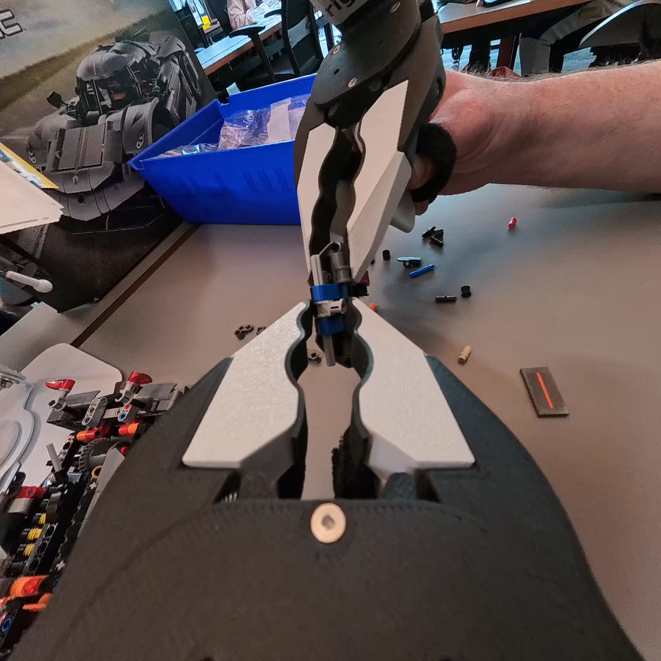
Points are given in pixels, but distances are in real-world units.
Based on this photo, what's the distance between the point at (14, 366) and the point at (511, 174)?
~574 mm
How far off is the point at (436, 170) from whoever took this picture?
~174 mm
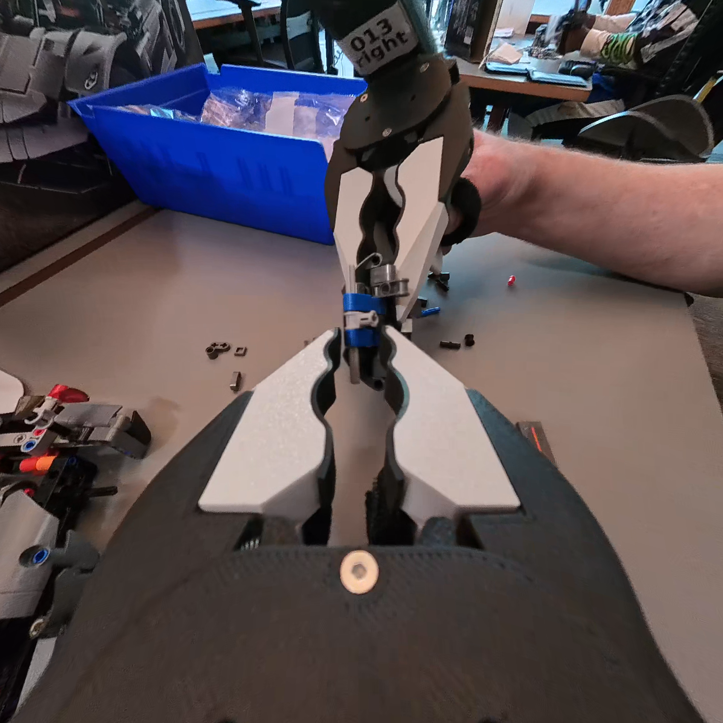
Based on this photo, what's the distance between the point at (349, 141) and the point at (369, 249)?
~77 mm
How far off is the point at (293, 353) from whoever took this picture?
~248 mm
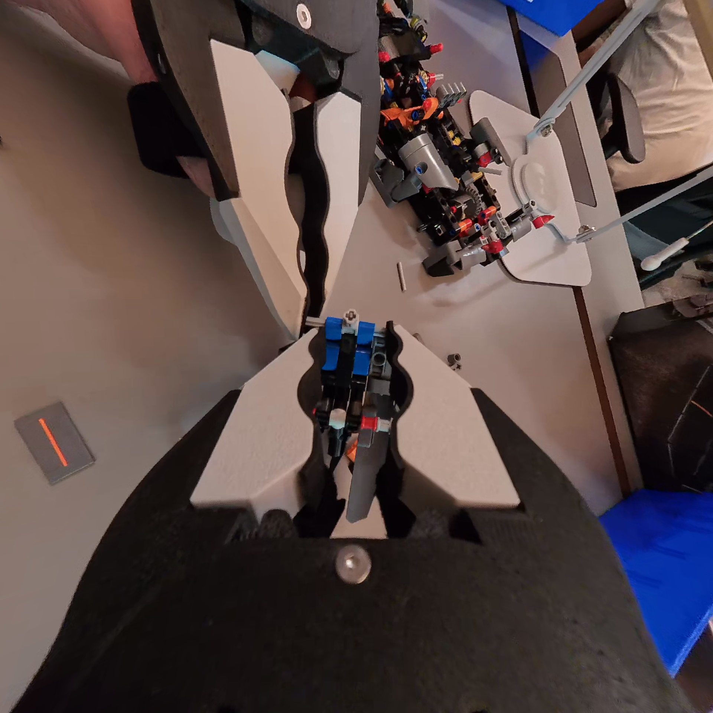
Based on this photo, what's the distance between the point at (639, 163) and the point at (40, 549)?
~1199 mm
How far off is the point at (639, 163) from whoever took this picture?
~754 mm
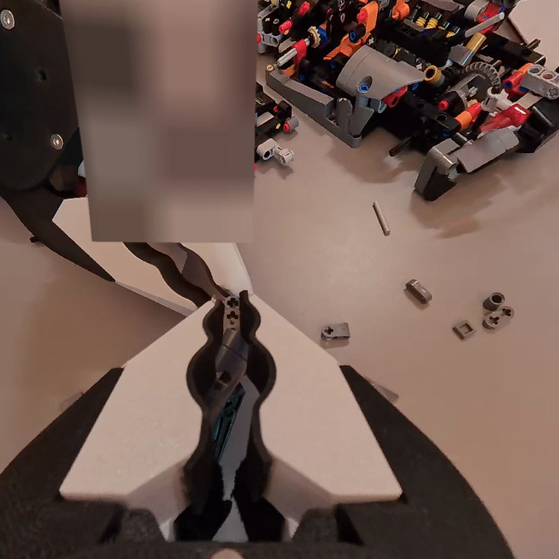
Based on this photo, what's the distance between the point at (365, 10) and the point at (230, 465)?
~284 mm
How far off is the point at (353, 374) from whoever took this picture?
~93 mm
